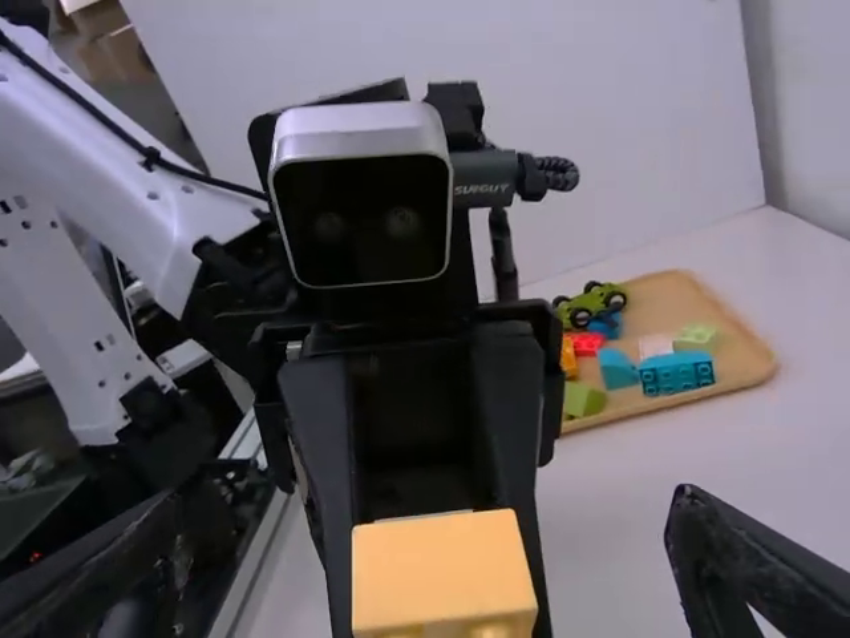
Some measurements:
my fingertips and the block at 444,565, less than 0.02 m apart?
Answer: Yes
